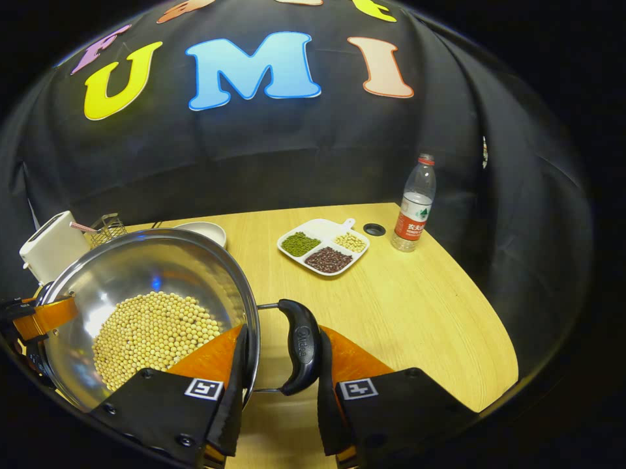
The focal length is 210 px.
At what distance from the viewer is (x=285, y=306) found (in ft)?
0.448

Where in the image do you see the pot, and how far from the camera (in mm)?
[148, 267], 192 mm

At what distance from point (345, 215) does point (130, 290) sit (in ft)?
1.663

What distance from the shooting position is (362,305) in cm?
30.1

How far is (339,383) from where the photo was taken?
0.215 feet

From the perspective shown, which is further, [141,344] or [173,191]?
[173,191]

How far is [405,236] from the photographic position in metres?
0.398

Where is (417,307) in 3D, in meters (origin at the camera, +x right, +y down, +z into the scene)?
(0.171, 0.129, 0.290)

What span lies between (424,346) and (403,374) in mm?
228

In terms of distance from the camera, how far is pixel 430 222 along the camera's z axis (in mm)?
689

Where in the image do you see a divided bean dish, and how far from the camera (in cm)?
[324, 246], 41.7 cm

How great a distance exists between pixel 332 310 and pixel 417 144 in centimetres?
60.1

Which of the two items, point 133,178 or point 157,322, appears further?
point 133,178

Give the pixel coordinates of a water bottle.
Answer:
(413, 205)

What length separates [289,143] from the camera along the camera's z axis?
51.0cm

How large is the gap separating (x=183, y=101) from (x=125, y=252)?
1.583 feet

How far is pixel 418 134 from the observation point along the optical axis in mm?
532

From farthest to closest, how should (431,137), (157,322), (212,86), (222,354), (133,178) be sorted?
(431,137) > (133,178) > (212,86) > (157,322) > (222,354)

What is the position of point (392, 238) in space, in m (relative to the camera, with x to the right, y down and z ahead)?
(0.175, 0.008, 0.436)

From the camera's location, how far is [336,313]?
290 mm
